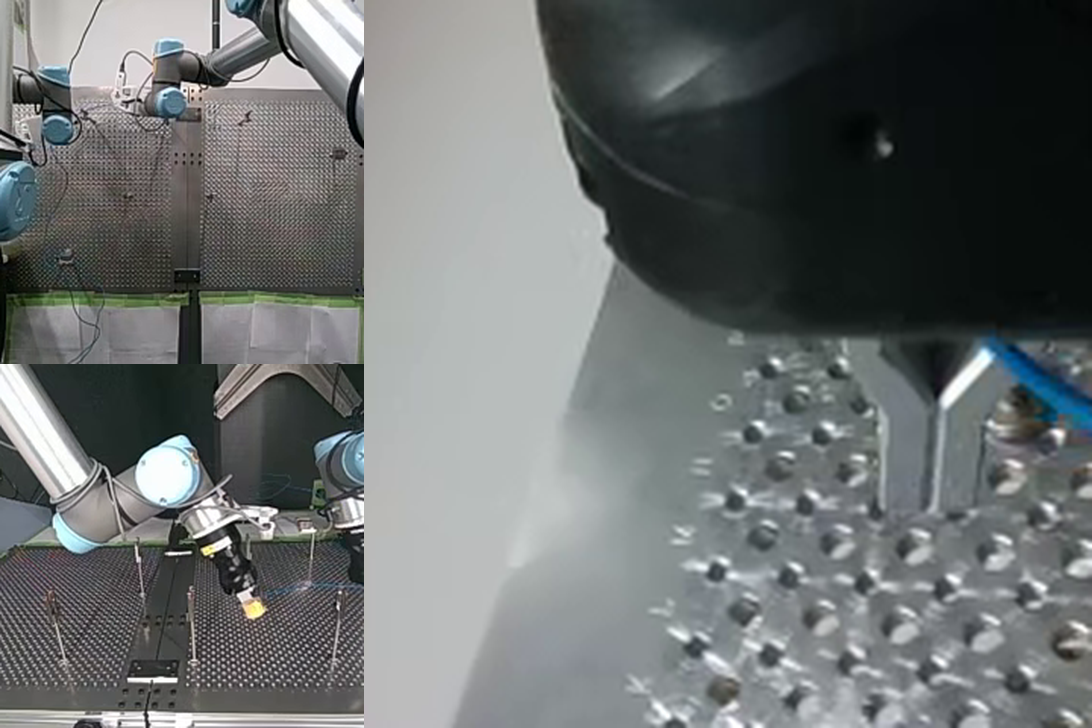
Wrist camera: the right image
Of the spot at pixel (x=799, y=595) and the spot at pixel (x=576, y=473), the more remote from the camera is the spot at pixel (x=576, y=473).
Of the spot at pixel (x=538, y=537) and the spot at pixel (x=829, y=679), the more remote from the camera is the spot at pixel (x=538, y=537).
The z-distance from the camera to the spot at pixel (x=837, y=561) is 283mm.
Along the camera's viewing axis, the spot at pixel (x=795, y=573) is 288mm out.
